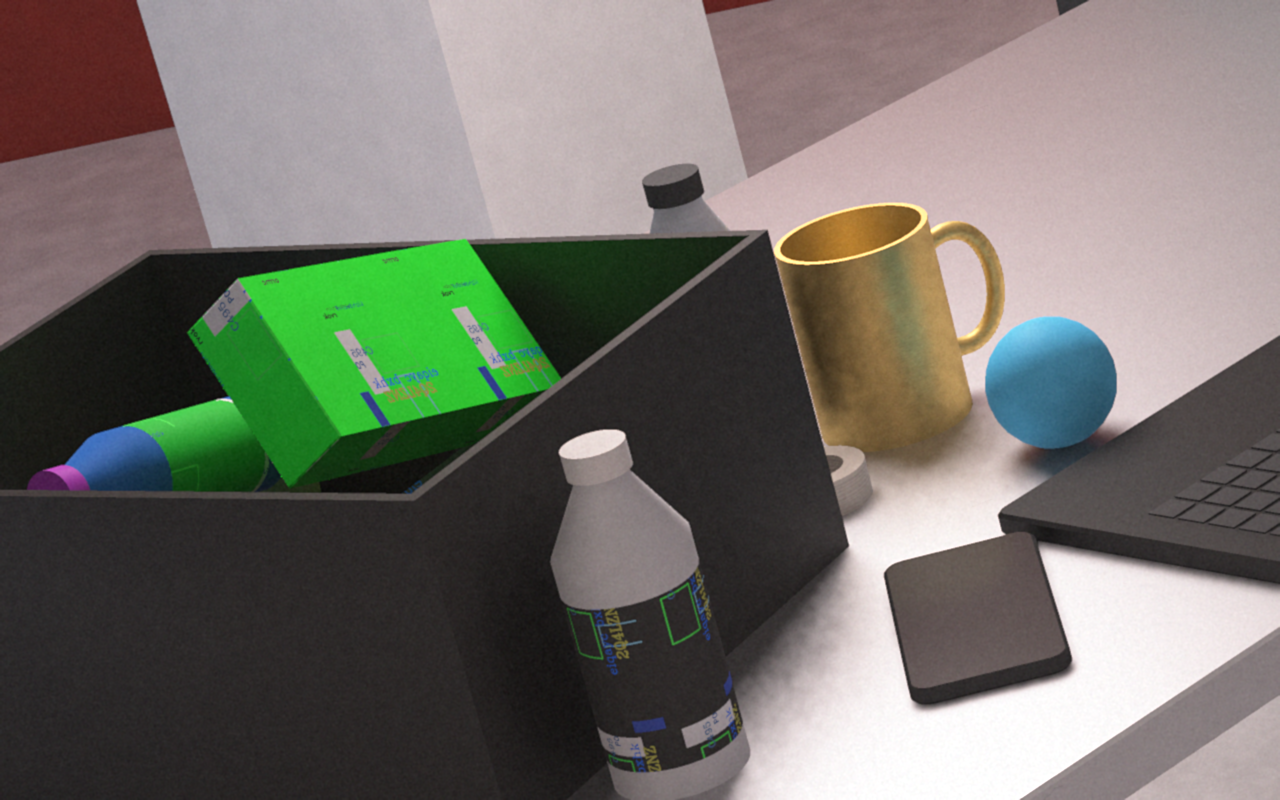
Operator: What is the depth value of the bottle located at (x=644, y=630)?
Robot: 6.3 ft
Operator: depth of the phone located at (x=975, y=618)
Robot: 6.6 ft
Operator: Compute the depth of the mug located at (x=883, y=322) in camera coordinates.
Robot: 7.3 ft
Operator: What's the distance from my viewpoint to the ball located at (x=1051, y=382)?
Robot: 7.1 ft
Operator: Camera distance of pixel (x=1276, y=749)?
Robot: 11.0 ft
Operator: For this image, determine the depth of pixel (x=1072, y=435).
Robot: 7.2 ft
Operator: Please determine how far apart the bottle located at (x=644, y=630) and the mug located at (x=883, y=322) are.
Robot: 1.2 ft
